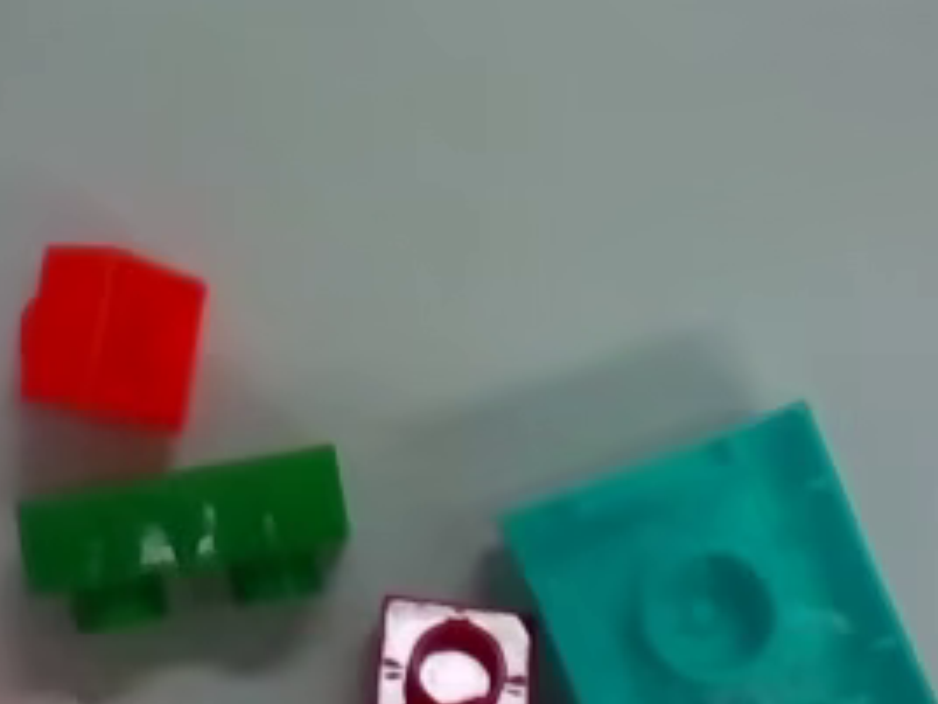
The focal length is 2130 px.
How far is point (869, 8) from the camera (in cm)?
22.4
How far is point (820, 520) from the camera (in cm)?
20.6
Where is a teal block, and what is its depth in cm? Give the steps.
Pixel: (729, 646)
Opposite edges: (565, 678), (870, 556)
Span in the image = √((870 - 565)² + (678 - 556)²) = 328 px
Actual span ≈ 3.1 cm
Distance from the camera = focal length · actual span / span in the image = 2130 · 3.1 / 328 = 20.1 cm
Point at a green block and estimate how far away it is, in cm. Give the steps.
Pixel: (257, 523)
Opposite edges: (24, 571), (345, 515)
Span in the image = √((345 - 24)² + (571 - 515)²) = 326 px
Actual span ≈ 3.1 cm
Distance from the camera = focal length · actual span / span in the image = 2130 · 3.1 / 326 = 20.3 cm
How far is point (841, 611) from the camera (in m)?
0.204
